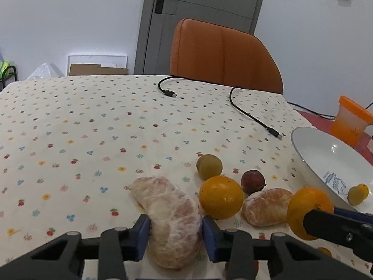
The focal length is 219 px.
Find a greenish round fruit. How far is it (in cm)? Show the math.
Position in the image: (209, 166)
Edge pixels: (196, 171), (221, 161)
Size in the image = sqrt((221 - 196)^2 + (171 - 161)^2) = 27 px
Actual size ≈ 2.6 cm
Distance from the camera = focal length * actual size / size in the image = 219 * 2.6 / 27 = 21.1 cm
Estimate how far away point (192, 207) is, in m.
0.138
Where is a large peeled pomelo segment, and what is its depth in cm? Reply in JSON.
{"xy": [169, 222], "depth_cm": 13.2}
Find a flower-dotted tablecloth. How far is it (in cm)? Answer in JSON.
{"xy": [62, 137], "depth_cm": 23.4}
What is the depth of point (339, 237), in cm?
10.1
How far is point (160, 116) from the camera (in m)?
0.306
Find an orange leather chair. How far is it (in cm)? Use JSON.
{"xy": [223, 54], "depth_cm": 61.9}
